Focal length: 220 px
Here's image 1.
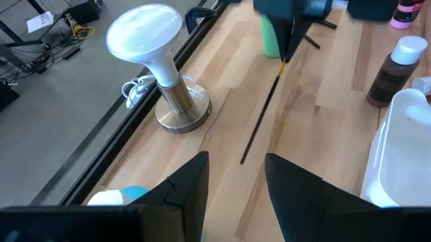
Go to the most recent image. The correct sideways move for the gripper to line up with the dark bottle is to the right.
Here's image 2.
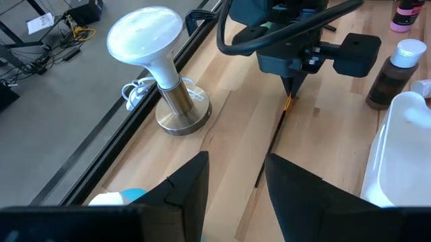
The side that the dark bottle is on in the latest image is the right.
